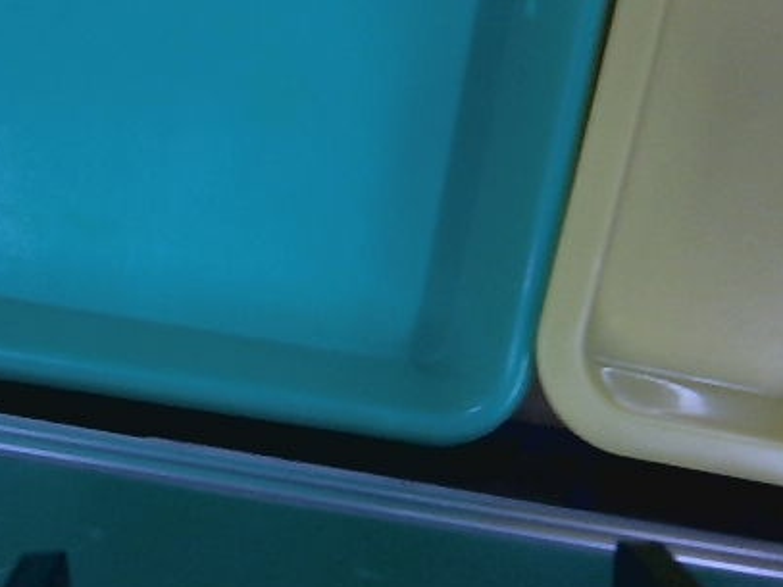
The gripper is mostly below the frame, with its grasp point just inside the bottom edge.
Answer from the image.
Moving straight along its axis, the tool tip reaches the level of the yellow tray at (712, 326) after 15.0 centimetres.
The vertical component of the yellow tray's offset from the gripper axis, in the wrist image, is 1.3 centimetres up.
Compared with the jaws, the yellow tray is off to the right.
